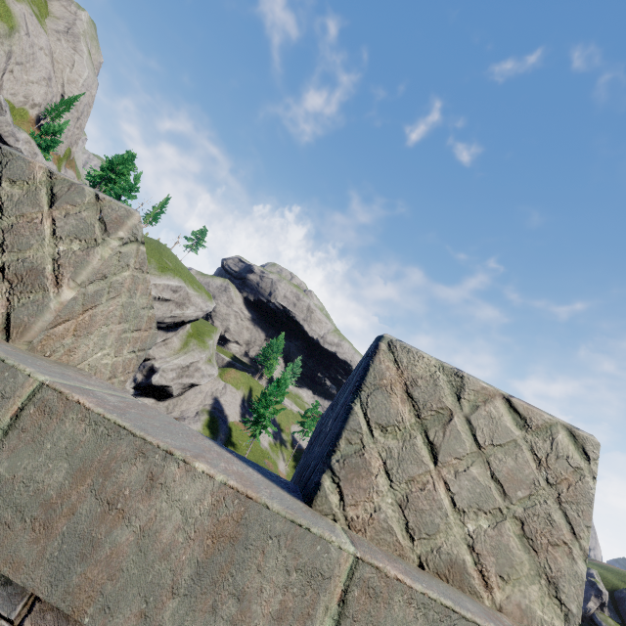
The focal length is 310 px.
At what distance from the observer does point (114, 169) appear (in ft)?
150

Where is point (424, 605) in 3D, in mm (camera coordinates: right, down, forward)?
(388, 1014, 1083)

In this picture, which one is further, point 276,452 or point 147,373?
point 276,452

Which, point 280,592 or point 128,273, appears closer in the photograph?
point 280,592

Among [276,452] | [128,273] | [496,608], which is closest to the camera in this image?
[496,608]

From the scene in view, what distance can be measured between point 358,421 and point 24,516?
1.34m

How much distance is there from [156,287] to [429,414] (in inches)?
1534

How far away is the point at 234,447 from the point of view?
50469mm

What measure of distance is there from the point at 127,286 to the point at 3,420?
114 cm

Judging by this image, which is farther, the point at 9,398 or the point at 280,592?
the point at 9,398

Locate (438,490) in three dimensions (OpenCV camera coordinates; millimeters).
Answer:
(621, 877, 1546)

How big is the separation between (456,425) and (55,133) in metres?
63.7

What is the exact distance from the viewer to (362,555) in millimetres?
1131

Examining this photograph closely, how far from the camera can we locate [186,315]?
137 feet

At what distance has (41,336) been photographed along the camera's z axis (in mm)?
1680

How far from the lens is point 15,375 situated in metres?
1.21

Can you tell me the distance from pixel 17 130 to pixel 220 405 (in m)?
43.2

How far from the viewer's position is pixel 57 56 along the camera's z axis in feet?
193

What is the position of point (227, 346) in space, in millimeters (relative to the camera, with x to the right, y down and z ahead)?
(-20935, 8254, 76562)

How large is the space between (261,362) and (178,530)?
70861mm

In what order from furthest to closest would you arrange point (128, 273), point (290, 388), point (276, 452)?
1. point (290, 388)
2. point (276, 452)
3. point (128, 273)

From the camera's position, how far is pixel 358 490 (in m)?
1.51

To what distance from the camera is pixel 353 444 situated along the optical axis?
5.19 ft
